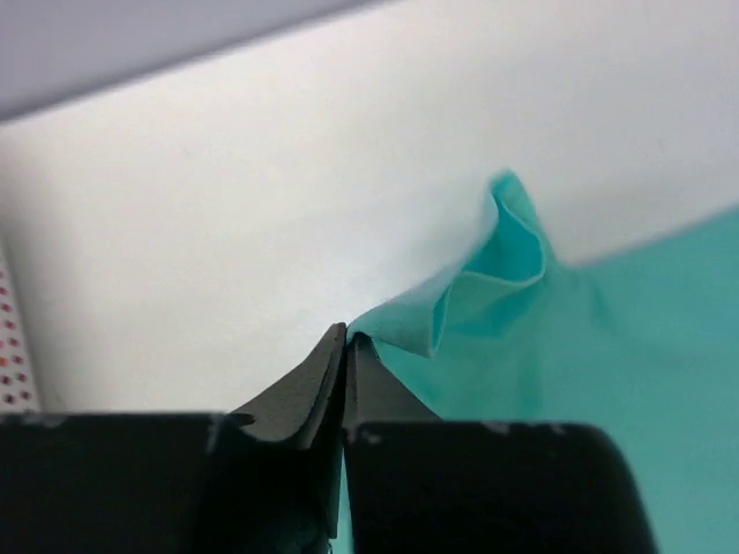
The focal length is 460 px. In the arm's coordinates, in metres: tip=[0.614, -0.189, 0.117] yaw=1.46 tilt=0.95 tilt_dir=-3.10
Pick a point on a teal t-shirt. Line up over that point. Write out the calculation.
Teal t-shirt: pixel (497, 289)
Spot straight below the gripper: (396, 324)
Offset right in the picture ≈ 0.051 m
Offset up in the picture ≈ 0.019 m
Picture right, in the arm's axes = (cos(yaw), sin(yaw)) = (cos(1.46), sin(1.46)) = (0.111, 0.994)
Picture up, in the arm's axes = (-sin(yaw), cos(yaw)) = (-0.994, 0.111)
Move = offset right · picture right + offset up · picture up = 0.051 · (0.111, 0.994) + 0.019 · (-0.994, 0.111) = (-0.013, 0.053) m
New position = tip + move = (0.614, -0.189) + (-0.013, 0.053) = (0.601, -0.136) m
Distance to move = √((-0.013)² + 0.053²) = 0.055 m
Already lined up (within 0.02 m)? 0.055 ≥ 0.02, so no
